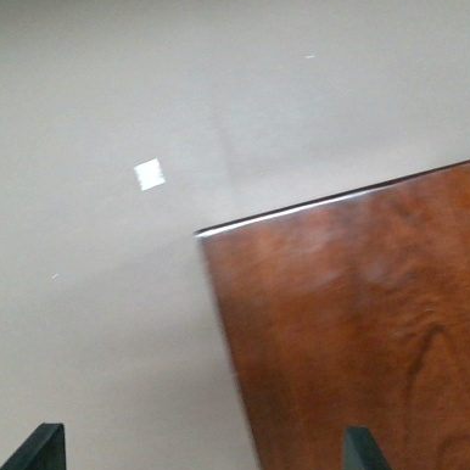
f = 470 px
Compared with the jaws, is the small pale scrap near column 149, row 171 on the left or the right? left
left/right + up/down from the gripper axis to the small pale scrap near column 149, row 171 9.1 cm to the left and 13.0 cm up
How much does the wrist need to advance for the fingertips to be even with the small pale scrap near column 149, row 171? approximately 39.9 cm
